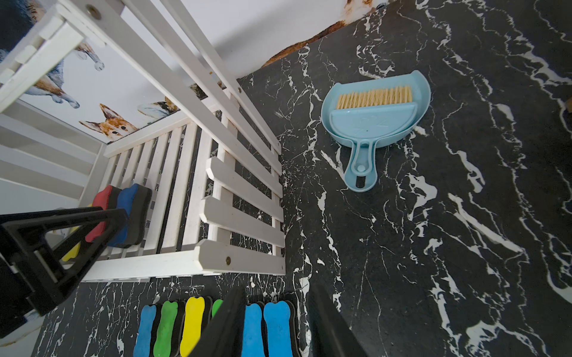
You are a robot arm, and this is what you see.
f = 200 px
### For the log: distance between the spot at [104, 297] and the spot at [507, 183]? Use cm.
approximately 70.4 cm

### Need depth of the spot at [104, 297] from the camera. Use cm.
approximately 43.5 cm

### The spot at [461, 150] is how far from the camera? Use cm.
approximately 24.7 cm

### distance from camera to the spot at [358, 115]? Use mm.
approximately 309 mm

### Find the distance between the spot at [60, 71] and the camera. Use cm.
approximately 51.9 cm

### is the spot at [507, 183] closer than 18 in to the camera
yes

